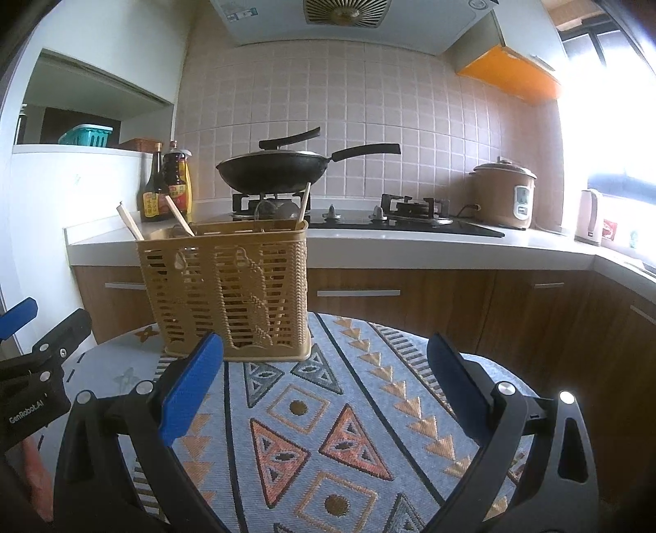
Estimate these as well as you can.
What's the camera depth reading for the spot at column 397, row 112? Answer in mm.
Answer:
approximately 849 millimetres
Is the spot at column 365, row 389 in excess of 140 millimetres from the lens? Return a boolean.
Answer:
true
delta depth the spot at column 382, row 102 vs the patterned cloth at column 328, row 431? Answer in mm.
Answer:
approximately 656 millimetres
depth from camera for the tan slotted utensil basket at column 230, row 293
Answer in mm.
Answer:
approximately 234 millimetres
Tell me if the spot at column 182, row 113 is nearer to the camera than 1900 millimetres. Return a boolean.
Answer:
true
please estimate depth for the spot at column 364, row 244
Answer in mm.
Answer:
approximately 391 millimetres
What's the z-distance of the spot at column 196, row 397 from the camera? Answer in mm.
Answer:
approximately 81 millimetres
